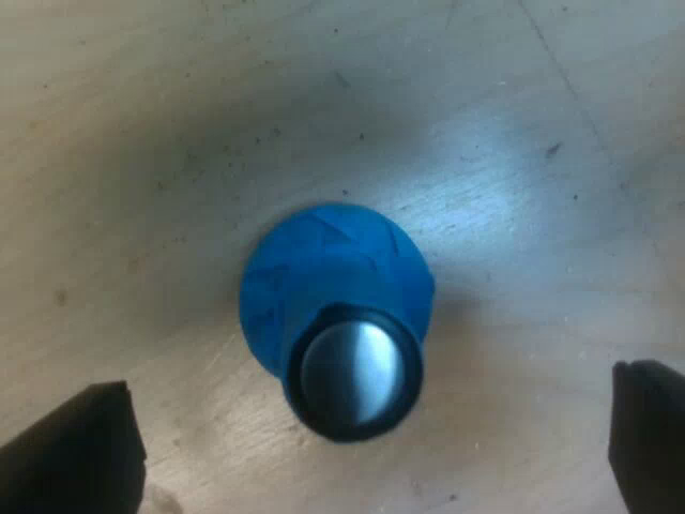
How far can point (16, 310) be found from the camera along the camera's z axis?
0.579 ft

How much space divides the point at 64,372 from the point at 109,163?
0.058 m

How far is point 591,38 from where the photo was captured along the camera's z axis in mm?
178

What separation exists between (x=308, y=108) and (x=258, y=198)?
2.8cm

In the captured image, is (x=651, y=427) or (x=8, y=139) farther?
(x=8, y=139)

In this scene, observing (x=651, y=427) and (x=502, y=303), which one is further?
(x=502, y=303)

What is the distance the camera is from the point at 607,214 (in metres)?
0.184

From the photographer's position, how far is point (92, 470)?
0.334 ft

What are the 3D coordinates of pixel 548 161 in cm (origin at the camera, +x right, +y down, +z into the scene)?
(5.5, -3.1, 18.1)

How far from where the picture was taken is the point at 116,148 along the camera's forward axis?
0.173 metres

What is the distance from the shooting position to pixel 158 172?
175 mm

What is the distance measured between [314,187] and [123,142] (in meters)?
0.052

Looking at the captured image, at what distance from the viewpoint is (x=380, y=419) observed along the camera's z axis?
114mm

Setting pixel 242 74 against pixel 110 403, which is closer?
pixel 110 403

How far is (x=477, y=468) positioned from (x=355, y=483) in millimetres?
36

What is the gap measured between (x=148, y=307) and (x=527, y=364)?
10.8cm

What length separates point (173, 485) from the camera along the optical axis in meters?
0.185

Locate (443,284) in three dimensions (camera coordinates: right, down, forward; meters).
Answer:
(0.026, 0.003, 0.183)

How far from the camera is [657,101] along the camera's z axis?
0.181m

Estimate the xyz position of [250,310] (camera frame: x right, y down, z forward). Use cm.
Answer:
(-2.6, 0.9, 16.6)

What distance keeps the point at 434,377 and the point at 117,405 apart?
9.9cm
